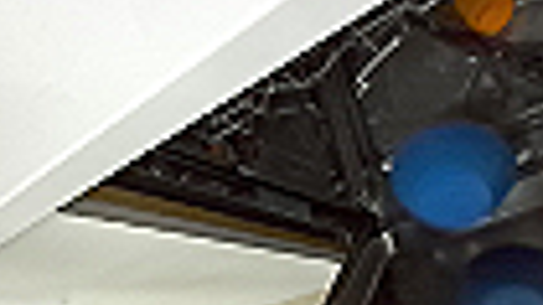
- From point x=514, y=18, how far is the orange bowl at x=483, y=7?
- ~5.5 cm
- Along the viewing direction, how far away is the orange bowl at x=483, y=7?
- ~82.4 cm
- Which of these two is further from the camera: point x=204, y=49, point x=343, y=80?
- point x=343, y=80
